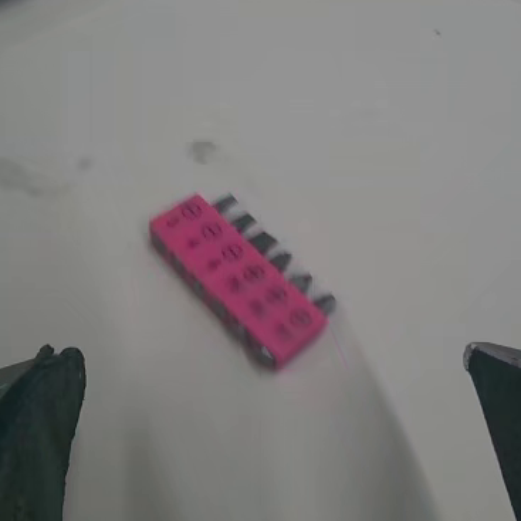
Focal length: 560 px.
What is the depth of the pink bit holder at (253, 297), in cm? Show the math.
Physical size ≈ 5.1 cm
Opposite edges: (165, 212), (306, 347)
Apparent size = √((306 - 165)² + (347 - 212)²) = 195 px
Distance from the camera = focal length × physical size / apparent size = 560 × 5.1 / 195 = 14.6 cm
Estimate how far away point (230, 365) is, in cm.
13.6
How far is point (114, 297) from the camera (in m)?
0.14
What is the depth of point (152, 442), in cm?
12.3
